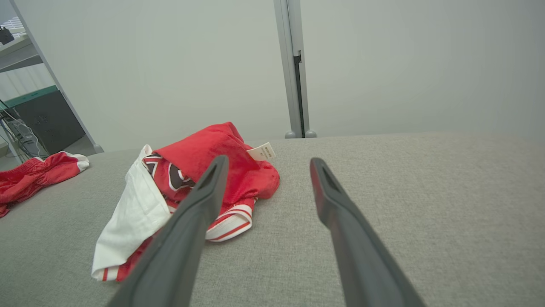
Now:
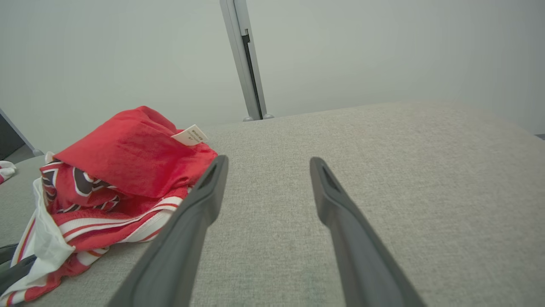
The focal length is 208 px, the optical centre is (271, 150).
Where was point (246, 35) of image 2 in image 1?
[298, 55]
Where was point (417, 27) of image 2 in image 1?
[475, 55]
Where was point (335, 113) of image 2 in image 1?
[387, 138]
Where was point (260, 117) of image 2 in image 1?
[302, 133]
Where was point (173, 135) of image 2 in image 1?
[248, 150]
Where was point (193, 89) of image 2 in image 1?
[243, 103]
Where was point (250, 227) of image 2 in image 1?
[315, 244]
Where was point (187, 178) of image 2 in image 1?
[256, 190]
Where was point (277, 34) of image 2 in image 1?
[329, 56]
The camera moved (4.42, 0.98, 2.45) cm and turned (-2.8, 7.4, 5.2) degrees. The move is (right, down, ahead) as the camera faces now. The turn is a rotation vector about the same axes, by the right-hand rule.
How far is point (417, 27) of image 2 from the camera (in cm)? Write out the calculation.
Match in image 1: (475, 55)
Lens distortion: too large to triangulate
Estimated depth ≈ 52.9 cm
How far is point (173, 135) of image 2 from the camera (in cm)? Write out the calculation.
Match in image 1: (248, 150)
Lens distortion: small
Without the rotation = (248, 150) rotated by (2.8, -7.4, -5.2) degrees = (220, 143)
Parallax in x = 220 − 173 = 47 px
Pixels from centre = 220 − 271 = -51 px
Depth = (focal length × move right − pixels from centre × move ahead) / parallax = (208 × 4.42 − (-51) × 2.45) / 47 = (919.36 − (-124.95)) / 47 = 1044.31 / 47 = 22.2 cm
